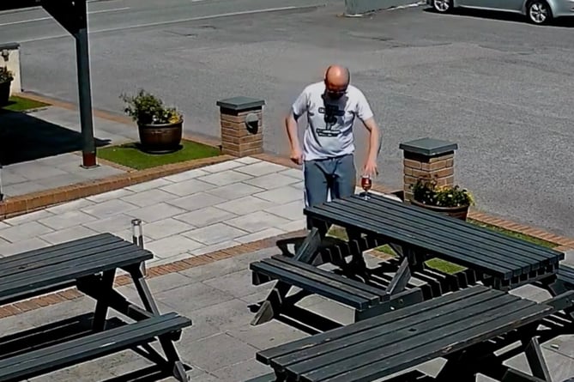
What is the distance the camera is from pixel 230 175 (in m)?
12.9

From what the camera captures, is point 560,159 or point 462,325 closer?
point 462,325

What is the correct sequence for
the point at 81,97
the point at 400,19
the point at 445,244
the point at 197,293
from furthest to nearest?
the point at 400,19, the point at 81,97, the point at 197,293, the point at 445,244

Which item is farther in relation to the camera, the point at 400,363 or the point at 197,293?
the point at 197,293

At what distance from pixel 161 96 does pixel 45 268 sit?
1083cm

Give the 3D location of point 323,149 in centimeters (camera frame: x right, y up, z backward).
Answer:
(32, 36, -909)

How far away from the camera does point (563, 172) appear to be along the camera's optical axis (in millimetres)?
12867

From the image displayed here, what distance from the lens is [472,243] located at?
7.68 meters

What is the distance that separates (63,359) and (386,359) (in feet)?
6.78

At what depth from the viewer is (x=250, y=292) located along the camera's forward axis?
896cm

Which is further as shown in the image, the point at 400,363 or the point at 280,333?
the point at 280,333

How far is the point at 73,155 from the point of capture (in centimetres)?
1402

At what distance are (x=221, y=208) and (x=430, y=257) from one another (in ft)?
13.8

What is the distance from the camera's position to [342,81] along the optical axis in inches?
342

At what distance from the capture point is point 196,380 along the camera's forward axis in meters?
7.26

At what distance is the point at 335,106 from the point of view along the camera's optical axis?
8.94 meters

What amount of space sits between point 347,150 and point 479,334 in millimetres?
3402

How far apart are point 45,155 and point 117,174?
1683 mm

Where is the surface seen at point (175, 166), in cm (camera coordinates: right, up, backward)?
(-142, 31, -1315)

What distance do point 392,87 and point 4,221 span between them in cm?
882

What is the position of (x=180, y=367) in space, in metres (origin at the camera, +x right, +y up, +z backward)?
(-0.74, -1.23, -7.19)

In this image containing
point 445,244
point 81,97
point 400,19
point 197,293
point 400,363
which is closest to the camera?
point 400,363

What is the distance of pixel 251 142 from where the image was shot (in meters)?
13.7
